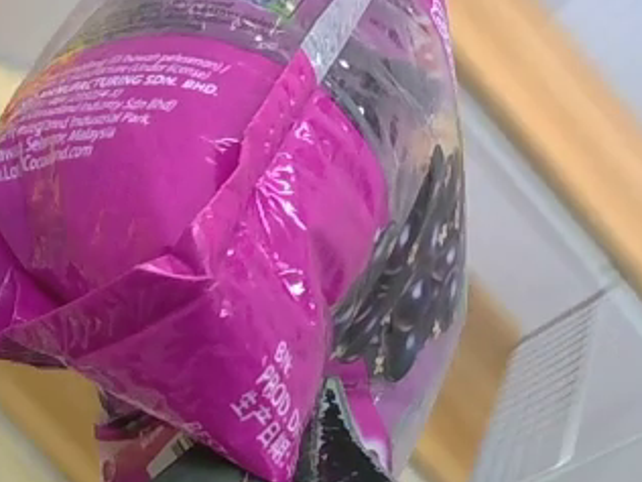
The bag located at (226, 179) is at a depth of 9.4 centimetres.
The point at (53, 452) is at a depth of 55.9 centimetres.
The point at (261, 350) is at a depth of 9.2 centimetres.
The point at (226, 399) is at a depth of 9.2 centimetres.
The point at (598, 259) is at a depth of 33.7 centimetres.
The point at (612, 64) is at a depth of 48.5 centimetres.
